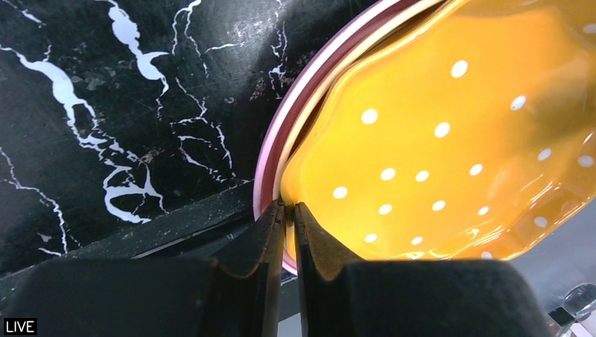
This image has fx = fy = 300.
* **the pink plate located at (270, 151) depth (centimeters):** 12.8
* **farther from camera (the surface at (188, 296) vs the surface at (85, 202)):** surface at (85, 202)
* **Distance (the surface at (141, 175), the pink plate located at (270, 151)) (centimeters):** 7.0
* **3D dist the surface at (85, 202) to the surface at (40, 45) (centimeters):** 7.3
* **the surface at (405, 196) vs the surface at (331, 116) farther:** surface at (405, 196)
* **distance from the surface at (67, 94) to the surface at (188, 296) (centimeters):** 12.6
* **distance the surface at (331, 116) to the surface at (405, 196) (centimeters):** 7.6
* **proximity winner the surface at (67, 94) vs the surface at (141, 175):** surface at (67, 94)
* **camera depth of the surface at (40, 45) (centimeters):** 10.9
